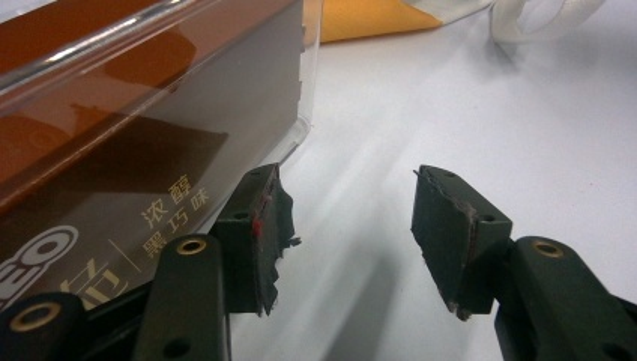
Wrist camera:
> Depth to the spot at (537, 229), please. [millimeters]
131 mm
> So is the spot at (555, 72) further from the camera than 90 mm, would you say? Answer yes or no.
yes
> I'd like to know the distance between the long brown box at pixel (113, 151) and the spot at (455, 324). [millimeters]
109 mm
> I'm wondering how far the spot at (308, 208) is from the spot at (347, 209). [millimeters]
15 mm
